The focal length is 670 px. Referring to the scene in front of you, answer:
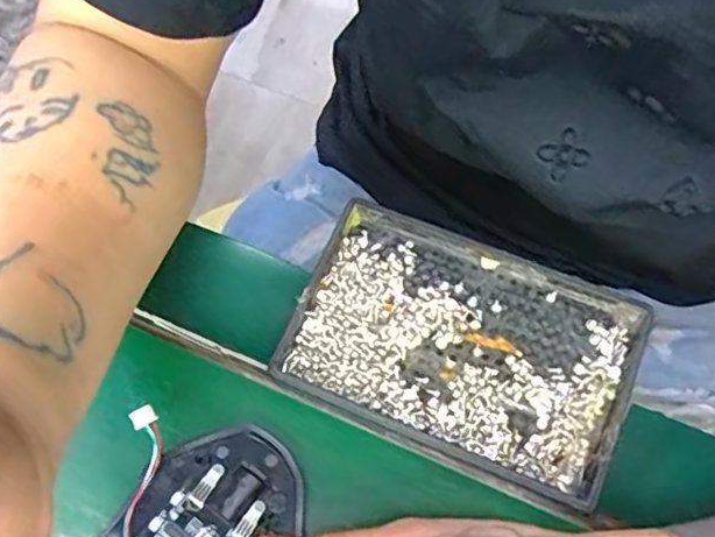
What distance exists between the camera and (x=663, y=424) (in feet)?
0.933

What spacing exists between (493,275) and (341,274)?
0.220 ft

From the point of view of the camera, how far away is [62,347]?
194 millimetres

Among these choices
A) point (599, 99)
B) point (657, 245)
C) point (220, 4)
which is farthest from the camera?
point (657, 245)

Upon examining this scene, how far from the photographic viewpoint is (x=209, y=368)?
29.9cm

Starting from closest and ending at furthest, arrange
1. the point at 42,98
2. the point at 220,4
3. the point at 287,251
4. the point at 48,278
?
the point at 48,278 < the point at 42,98 < the point at 220,4 < the point at 287,251

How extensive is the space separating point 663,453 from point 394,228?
14.7 centimetres

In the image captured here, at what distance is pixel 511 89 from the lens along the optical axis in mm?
325

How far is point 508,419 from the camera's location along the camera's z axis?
0.270 m

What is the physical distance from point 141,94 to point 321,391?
0.142 m

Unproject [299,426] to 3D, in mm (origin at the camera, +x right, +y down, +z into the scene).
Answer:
(-25, 68, 281)

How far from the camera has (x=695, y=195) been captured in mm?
335

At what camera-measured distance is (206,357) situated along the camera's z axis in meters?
0.302

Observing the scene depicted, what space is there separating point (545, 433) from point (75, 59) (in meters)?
0.243

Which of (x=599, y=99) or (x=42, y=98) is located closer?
(x=42, y=98)

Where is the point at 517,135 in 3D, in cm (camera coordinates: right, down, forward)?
(8.0, -6.6, 33.8)

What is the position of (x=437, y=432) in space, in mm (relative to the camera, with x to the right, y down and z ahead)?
(32, 66, 268)

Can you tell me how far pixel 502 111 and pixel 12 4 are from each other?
1.525 metres

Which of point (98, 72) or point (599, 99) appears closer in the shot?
point (98, 72)

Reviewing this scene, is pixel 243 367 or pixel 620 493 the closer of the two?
pixel 620 493

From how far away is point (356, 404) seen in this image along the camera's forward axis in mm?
271

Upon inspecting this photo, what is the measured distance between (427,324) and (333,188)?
22.3 cm

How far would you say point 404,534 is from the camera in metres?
0.227
